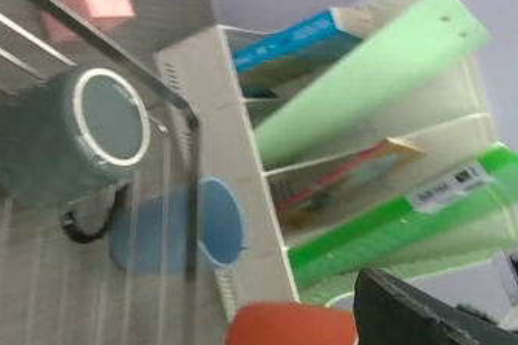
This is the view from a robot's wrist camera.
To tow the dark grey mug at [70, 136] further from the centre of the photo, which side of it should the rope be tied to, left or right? Left.
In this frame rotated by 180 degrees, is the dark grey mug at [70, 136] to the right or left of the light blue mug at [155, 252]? Right.
